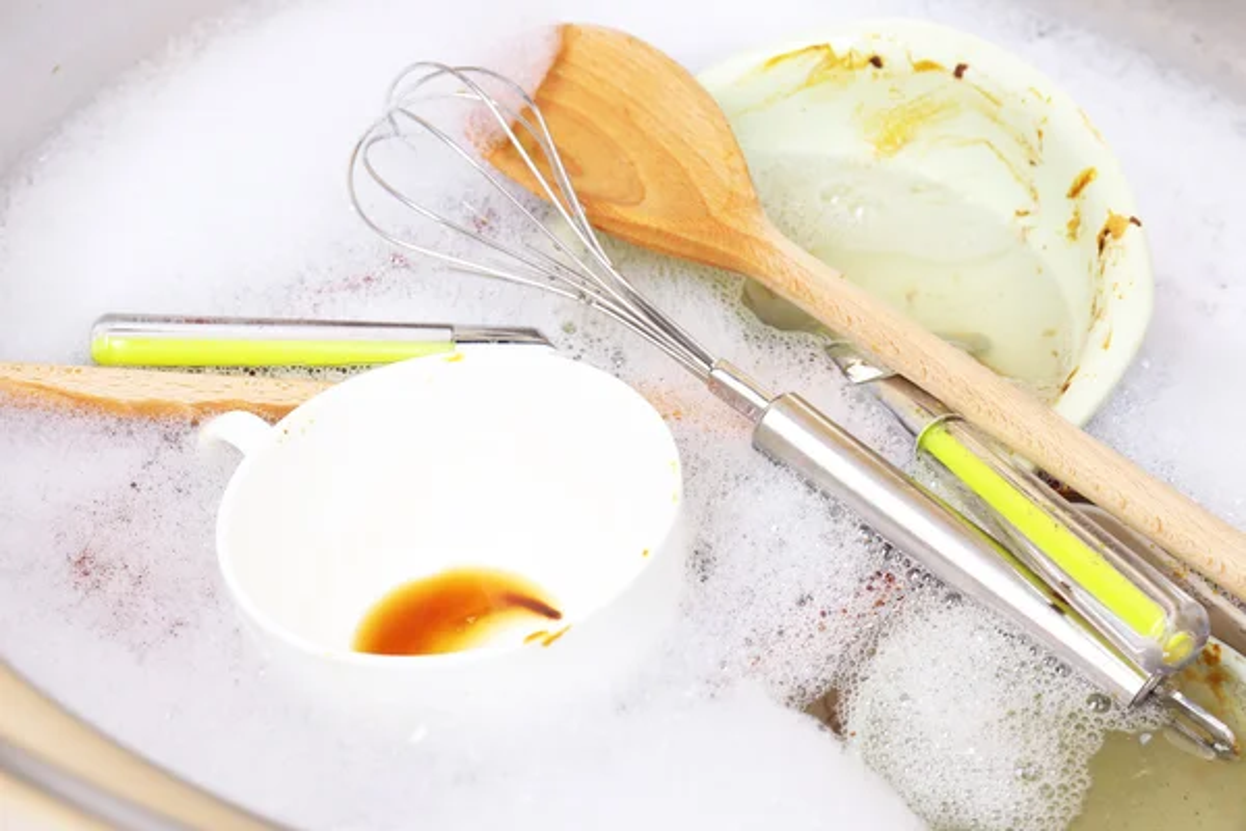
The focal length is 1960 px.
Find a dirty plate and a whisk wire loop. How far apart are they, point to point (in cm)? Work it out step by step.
Dirty plate: at (950, 196), depth ≈ 49.4 cm
Whisk wire loop: at (555, 188), depth ≈ 48.1 cm
Difference in the image plane ≈ 9.9 cm
Depth difference = 49.4 - 48.1 = 1.3 cm
Straight-line distance = sqrt(difference in the image plane^2 + depth difference^2) = sqrt(9.9^2 + 1.3^2) = 10.0 cm
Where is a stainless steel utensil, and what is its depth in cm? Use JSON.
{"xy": [611, 293], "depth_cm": 44.9}
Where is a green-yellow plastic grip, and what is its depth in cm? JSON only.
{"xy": [254, 352], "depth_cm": 44.2}
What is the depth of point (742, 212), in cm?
46.4
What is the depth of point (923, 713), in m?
0.405
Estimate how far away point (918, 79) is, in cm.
48.3
